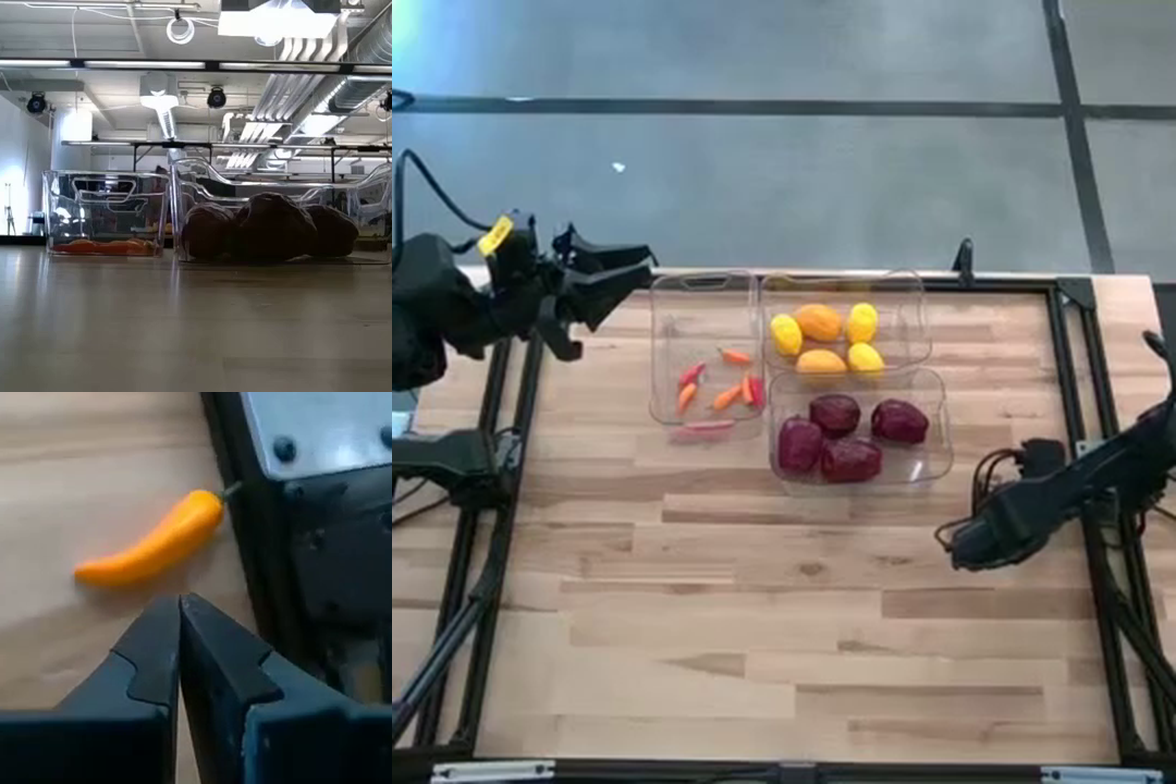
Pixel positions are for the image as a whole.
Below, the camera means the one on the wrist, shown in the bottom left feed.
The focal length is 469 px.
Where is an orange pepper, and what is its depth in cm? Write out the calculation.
Pixel: (151, 543)
Opposite edges: (93, 588), (225, 503)
Size in pixels = sqrt((225 - 93)^2 + (588 - 503)^2) = 157 px
Physical size ≈ 5.6 cm
Depth = focal length * physical size / size in pixels = 469 * 5.6 / 157 = 16.7 cm
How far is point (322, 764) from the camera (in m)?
0.04
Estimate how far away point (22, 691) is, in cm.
14.4
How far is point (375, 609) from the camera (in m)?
0.12
